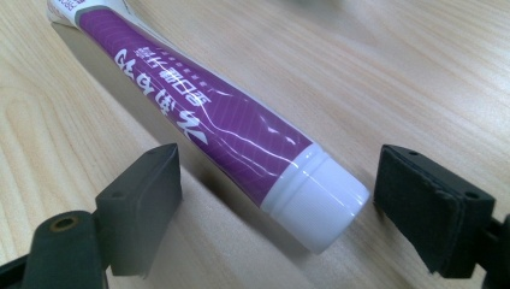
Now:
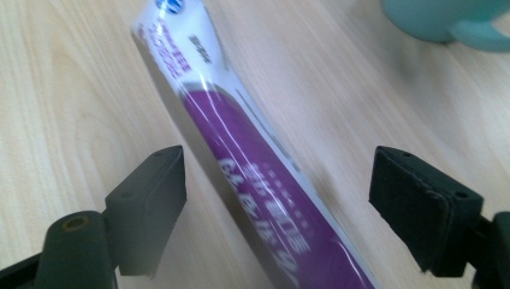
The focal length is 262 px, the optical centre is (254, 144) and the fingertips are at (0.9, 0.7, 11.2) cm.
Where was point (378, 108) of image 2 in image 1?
[284, 29]
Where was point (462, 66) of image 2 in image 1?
out of view
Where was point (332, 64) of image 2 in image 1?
[235, 9]
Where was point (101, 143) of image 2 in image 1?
[17, 105]
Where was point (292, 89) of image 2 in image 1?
[202, 32]
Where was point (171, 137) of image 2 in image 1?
[89, 87]
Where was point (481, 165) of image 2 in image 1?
[394, 49]
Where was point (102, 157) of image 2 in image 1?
[18, 115]
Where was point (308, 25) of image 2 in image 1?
out of view
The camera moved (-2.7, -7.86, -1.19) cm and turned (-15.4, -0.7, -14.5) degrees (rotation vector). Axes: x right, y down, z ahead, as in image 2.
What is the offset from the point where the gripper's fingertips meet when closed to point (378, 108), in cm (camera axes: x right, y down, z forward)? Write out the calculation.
In image 1: (284, 29)
Lens distortion: small
With the camera's turn undone = (284, 29) rotated by (15.4, 0.7, 14.5) degrees = (335, -54)
Parallax in y = -54 - 108 = -162 px
Pixels from centre = -54 - 144 = -198 px
Depth = (focal length * move down - pixels from centre * move ahead) / parallax = (262 * (-7.86) - (-198) * (-1.19)) / (-162) = (-2059.32 - 235.62) / (-162) = -2294.94 / (-162) = 14.2 cm
Right of the camera = (x - centre x) * depth / focal length = (378 - 254) * 14.2 / 262 = 6.7 cm
Down from the camera = (y - centre y) * depth / focal length = (108 - 144) * 14.2 / 262 = -2.0 cm
Offset = (right, down, depth) - fingertips = (6.7, -2.0, 14.2) - (0.9, 0.7, 11.2) = (5.8, -2.7, 3.0) cm
If I closed now, would that point be between the fingertips? no
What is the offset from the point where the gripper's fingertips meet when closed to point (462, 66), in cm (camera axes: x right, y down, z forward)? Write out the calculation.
In image 1: out of view, so can't triangulate
Estimated depth ≈ 15.1 cm
Right of the camera = (x - centre x) * depth / focal length = (462 - 254) * 15.1 / 262 = 12.0 cm
Down from the camera = (y - centre y) * depth / focal length = (66 - 144) * 15.1 / 262 = -4.5 cm
Offset = (right, down, depth) - fingertips = (12.0, -4.5, 15.1) - (0.9, 0.7, 11.2) = (11.1, -5.2, 3.9) cm
If I closed now, would that point be between the fingertips? no
